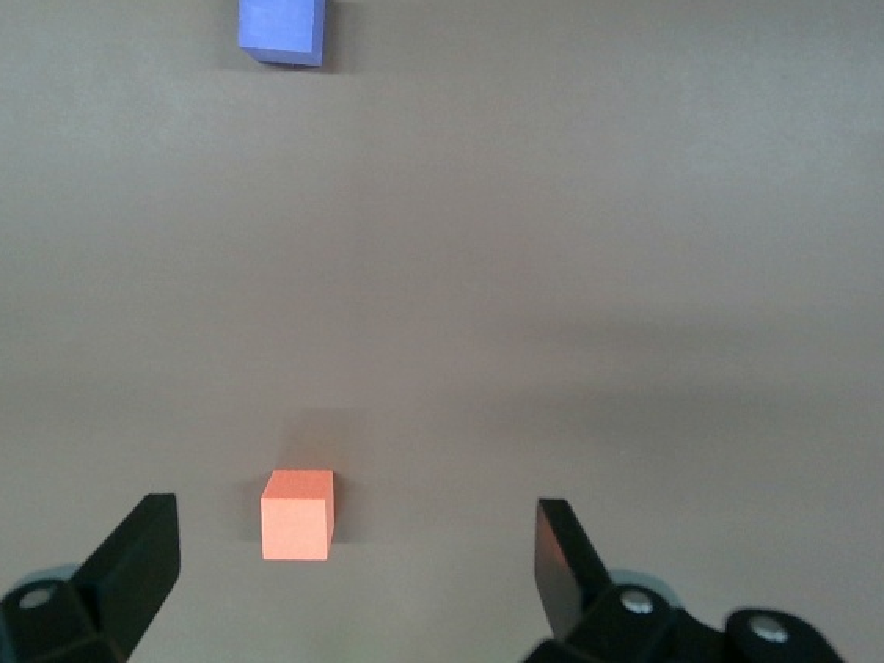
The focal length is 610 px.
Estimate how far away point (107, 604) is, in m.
0.11
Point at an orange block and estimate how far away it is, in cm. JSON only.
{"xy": [295, 505], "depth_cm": 56.0}
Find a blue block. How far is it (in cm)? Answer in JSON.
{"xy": [281, 3], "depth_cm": 47.6}
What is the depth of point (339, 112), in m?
0.55
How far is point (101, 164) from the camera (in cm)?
55.8
